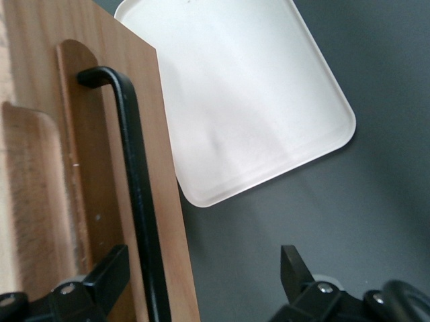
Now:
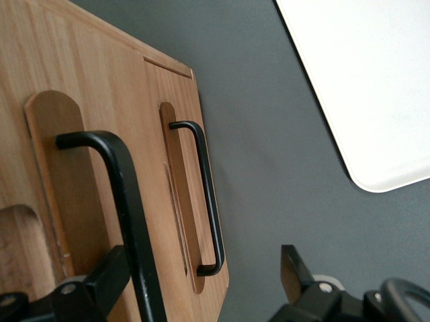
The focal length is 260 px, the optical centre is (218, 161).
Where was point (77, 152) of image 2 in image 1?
moved
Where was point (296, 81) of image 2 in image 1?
hidden
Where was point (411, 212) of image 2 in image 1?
[237, 225]
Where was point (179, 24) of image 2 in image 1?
hidden
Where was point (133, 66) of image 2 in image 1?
out of view
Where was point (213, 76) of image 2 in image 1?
hidden
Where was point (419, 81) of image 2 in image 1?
[228, 115]
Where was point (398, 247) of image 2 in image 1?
[232, 257]
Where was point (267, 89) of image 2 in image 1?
hidden
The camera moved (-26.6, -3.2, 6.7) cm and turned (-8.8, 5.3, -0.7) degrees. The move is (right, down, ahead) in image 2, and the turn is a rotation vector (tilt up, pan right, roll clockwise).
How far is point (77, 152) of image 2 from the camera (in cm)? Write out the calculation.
In image 1: it moved, so can't triangulate
Estimated depth ~ 13.4 cm
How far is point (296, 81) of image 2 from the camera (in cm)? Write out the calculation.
In image 1: hidden, so can't triangulate
Estimated depth ~ 35.0 cm
